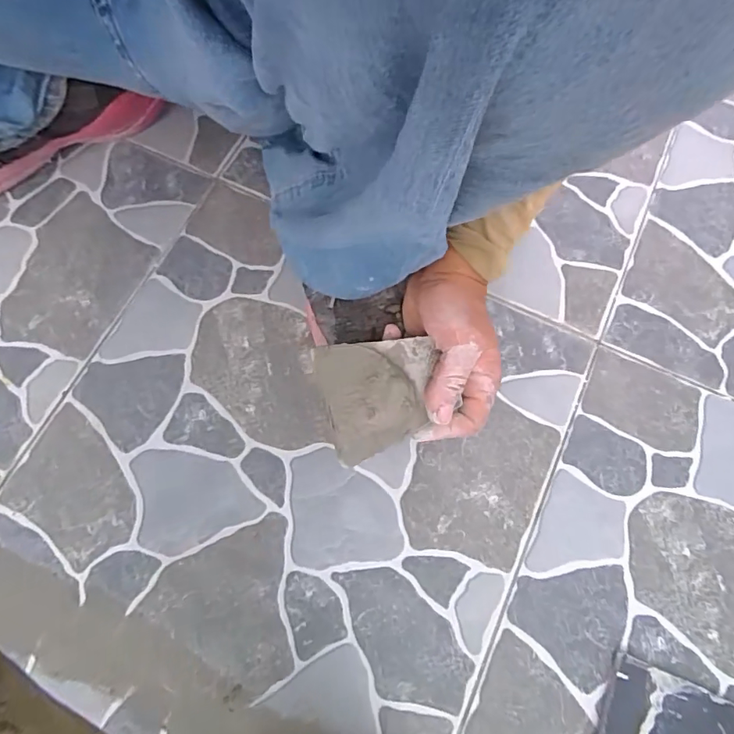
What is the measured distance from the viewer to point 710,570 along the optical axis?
1.272 ft

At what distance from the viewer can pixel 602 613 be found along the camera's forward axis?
1.237 feet

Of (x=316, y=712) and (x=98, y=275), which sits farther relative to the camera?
(x=98, y=275)

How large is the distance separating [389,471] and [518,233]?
0.21 metres

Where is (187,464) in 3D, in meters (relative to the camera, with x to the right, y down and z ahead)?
(-0.149, 0.081, 0.407)

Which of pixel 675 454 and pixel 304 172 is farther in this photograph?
pixel 675 454

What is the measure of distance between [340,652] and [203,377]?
0.24 meters

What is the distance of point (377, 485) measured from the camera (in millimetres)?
402

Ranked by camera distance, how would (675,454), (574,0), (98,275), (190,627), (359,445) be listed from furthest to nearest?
(98,275) → (675,454) → (190,627) → (359,445) → (574,0)

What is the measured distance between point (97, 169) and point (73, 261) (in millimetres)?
106

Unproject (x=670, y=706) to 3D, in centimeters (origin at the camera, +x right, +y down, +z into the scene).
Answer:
(21.7, 24.3, 35.2)

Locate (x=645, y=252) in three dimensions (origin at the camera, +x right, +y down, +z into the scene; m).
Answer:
(0.271, -0.111, 0.478)

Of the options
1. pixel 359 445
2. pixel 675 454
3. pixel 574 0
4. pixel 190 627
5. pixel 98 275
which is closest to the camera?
pixel 574 0

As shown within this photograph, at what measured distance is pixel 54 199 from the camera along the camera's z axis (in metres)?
0.49

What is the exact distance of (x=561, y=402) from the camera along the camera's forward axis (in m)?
0.43

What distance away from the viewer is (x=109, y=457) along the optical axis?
0.41 m

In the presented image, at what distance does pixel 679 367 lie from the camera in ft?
1.45

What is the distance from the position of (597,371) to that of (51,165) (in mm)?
568

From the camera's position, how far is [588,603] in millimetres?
379

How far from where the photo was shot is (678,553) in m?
0.39

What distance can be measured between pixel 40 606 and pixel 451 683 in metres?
0.31

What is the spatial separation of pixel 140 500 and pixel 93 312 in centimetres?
17.7

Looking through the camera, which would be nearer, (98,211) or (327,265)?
(327,265)
